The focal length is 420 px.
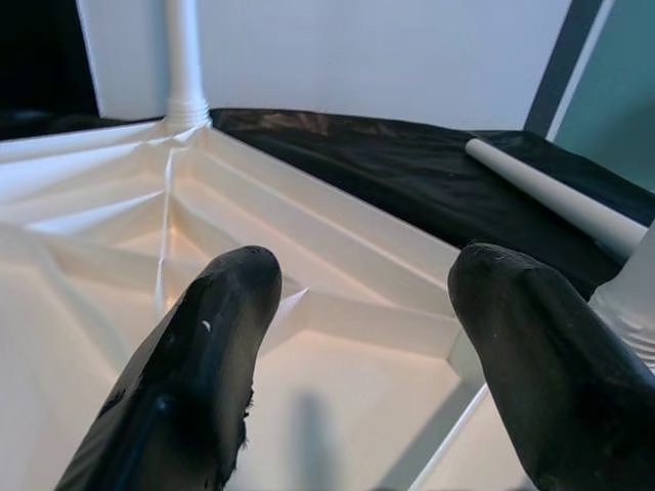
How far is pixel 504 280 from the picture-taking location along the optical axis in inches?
3.10

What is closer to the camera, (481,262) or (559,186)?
(481,262)

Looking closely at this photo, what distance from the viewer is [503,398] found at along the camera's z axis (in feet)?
0.261

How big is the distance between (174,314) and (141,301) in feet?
0.692

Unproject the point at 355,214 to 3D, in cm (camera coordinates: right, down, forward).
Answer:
(2.0, -2.7, 36.4)

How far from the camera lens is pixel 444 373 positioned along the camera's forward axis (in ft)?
0.796

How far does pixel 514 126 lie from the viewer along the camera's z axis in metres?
0.864

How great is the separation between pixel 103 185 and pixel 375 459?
345mm

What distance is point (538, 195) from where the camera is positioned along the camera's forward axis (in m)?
0.505

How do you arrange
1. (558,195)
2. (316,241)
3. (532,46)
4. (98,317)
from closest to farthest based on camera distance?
(98,317) < (316,241) < (558,195) < (532,46)

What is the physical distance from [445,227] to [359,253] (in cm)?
10.1

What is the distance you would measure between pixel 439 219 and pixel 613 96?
79.8 centimetres

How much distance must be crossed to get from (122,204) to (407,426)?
0.856 feet

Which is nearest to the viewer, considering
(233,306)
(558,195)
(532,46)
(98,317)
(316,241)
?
(233,306)

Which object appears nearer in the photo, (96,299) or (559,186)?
(96,299)

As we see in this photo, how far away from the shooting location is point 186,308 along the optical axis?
0.228ft

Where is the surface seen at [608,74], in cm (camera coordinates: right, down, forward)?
(58.7, -36.5, 88.0)

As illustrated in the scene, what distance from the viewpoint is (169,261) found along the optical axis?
10.48 inches

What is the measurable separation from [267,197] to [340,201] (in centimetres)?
6.7

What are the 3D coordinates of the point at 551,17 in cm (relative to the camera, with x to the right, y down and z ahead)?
(41.5, -43.3, 78.4)

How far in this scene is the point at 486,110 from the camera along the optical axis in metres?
0.832

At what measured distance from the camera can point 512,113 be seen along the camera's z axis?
2.785 ft

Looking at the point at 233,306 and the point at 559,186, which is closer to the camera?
the point at 233,306
